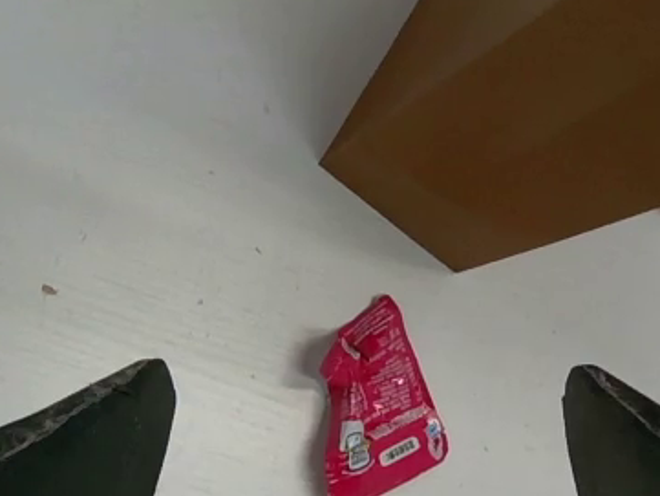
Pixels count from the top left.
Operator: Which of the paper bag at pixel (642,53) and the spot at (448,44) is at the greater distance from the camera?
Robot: The spot at (448,44)
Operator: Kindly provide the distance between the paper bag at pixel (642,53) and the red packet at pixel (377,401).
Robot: 22.5 centimetres
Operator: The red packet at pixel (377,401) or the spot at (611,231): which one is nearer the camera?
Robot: The red packet at pixel (377,401)
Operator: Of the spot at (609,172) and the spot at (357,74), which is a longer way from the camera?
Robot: The spot at (357,74)
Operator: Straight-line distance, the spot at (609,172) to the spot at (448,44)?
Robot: 9.8 centimetres
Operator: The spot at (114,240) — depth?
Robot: 35.8 centimetres
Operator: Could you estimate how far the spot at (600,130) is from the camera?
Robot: 30.3 centimetres
